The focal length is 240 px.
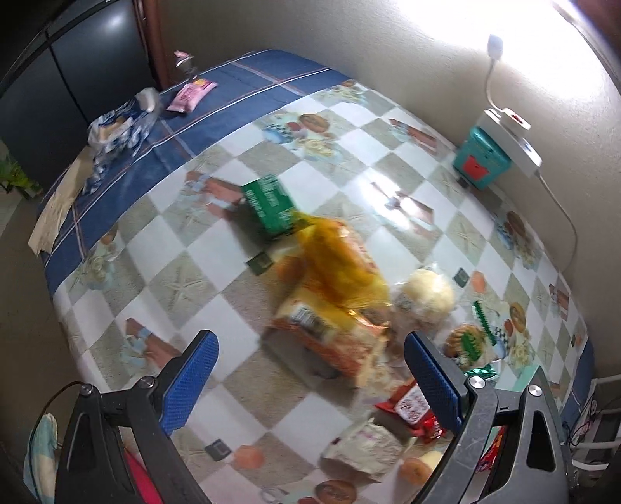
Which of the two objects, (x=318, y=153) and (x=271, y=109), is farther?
(x=271, y=109)

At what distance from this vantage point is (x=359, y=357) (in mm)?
196

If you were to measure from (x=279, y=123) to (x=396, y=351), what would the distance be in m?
0.35

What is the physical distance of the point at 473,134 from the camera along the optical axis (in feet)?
0.84

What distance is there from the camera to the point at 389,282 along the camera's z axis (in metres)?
0.25

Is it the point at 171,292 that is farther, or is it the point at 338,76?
the point at 338,76

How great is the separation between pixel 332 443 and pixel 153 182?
1.275ft

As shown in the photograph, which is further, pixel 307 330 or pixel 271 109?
pixel 271 109

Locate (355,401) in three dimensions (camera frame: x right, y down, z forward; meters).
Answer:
(0.046, 0.135, 0.208)

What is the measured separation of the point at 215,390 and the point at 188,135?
358 mm

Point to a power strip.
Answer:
[512,135]

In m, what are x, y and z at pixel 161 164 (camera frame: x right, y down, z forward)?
(-0.218, -0.150, 0.277)

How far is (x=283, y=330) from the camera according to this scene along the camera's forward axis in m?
0.23

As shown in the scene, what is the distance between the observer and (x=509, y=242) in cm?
29.4

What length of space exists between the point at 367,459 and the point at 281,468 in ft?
0.28

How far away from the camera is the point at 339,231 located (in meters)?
0.21

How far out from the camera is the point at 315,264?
0.21m

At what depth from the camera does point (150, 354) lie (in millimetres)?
199

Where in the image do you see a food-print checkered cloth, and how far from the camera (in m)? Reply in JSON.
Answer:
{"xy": [186, 278], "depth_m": 0.231}
